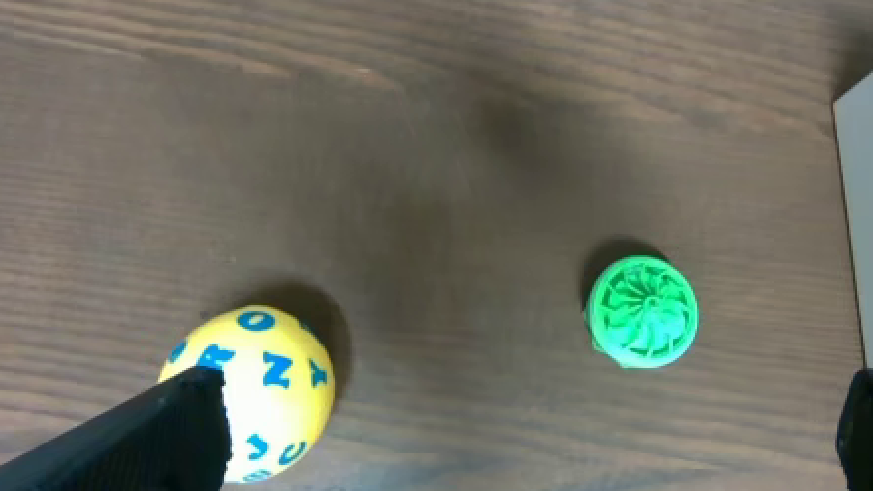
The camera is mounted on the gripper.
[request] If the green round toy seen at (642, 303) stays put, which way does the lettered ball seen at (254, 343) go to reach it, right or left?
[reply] right
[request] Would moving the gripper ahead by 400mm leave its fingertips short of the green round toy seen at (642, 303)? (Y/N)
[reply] N.
